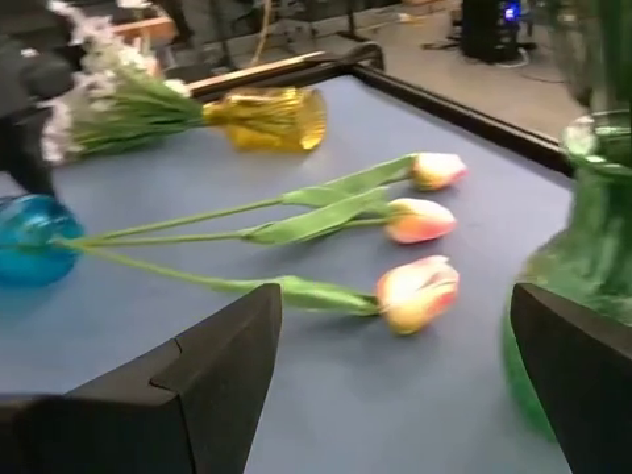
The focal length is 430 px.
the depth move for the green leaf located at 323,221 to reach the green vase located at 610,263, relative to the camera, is closer
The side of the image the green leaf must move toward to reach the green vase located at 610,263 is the right.
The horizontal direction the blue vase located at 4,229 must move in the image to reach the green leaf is right.
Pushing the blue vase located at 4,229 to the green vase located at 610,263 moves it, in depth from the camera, closer
